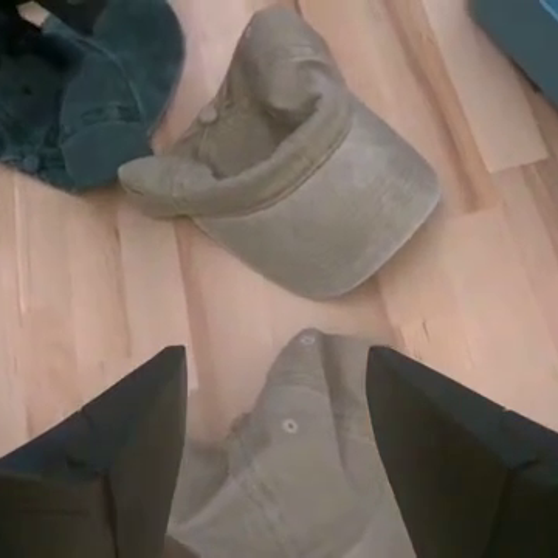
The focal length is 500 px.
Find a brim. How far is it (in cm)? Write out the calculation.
Pixel: (320, 241)
Opposite edges: (255, 269), (413, 149)
Apparent size = sqrt((413 - 255)**2 + (269 - 149)**2) = 198 px
Actual size ~ 13.6 cm
Depth = focal length * actual size / apparent size = 500 * 13.6 / 198 = 34.3 cm
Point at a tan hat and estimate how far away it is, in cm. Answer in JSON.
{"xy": [292, 172], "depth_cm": 32.6}
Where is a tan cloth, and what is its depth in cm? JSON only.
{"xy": [285, 495], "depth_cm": 26.0}
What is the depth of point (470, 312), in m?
0.33
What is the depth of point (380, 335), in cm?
33.9
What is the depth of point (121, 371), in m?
0.37
